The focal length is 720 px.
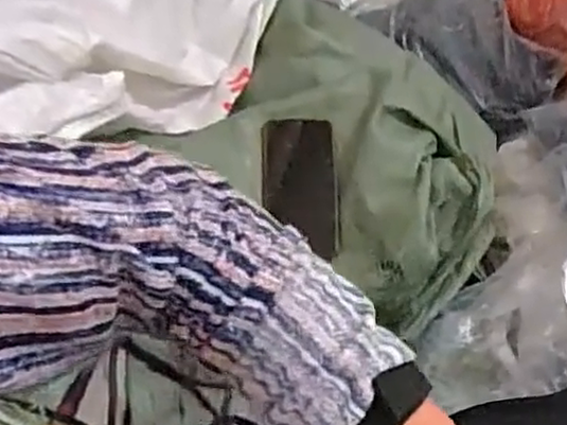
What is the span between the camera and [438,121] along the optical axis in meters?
0.896

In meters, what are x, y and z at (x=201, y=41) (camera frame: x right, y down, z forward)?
(-0.087, -0.207, 0.952)

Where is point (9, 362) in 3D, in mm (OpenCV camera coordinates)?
(-92, 54, 289)

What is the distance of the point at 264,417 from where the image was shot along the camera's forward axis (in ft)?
1.160

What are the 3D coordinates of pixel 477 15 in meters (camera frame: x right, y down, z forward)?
(0.275, -0.280, 0.998)

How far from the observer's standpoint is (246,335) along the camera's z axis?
1.102ft

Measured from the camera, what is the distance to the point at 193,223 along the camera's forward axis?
1.088ft

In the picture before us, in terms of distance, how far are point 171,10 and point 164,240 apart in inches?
26.53

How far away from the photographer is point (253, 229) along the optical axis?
345mm

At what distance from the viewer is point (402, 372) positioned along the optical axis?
0.333m

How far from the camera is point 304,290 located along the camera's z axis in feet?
1.109

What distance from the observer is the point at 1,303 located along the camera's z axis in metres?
0.272

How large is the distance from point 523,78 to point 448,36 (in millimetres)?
121

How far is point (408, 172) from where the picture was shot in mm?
697
